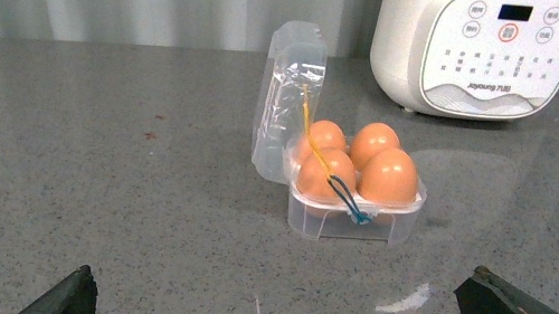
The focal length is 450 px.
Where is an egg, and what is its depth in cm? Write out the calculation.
Pixel: (388, 177)
Endpoints: (361, 173), (417, 177)
Apparent span = sqrt((417 - 361)^2 + (177 - 173)^2) = 56 px
Physical span: about 3.9 cm
Distance from the camera = focal length * physical span / apparent span = 450 * 3.9 / 56 = 31.3 cm
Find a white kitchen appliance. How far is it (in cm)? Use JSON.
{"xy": [482, 26], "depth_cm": 44.8}
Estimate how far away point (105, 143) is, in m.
0.45
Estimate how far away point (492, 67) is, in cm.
46.7
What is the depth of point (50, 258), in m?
0.30
